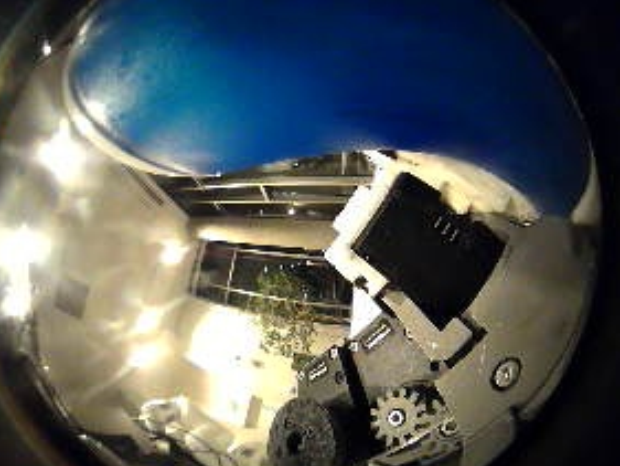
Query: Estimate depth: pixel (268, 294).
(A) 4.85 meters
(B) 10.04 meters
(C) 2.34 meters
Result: C
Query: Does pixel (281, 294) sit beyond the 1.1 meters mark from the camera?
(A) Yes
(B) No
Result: A
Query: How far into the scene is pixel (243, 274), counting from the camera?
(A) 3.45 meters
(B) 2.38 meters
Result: A
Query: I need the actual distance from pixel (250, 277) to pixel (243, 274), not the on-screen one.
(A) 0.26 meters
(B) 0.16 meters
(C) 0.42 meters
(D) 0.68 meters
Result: B
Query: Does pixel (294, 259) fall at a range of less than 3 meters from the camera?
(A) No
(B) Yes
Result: A
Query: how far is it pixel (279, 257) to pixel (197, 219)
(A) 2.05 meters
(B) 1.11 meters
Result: A
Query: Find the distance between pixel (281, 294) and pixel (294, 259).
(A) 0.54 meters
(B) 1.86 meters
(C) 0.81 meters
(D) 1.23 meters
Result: D
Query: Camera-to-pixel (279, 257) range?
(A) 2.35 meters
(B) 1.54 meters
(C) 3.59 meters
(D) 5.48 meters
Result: C
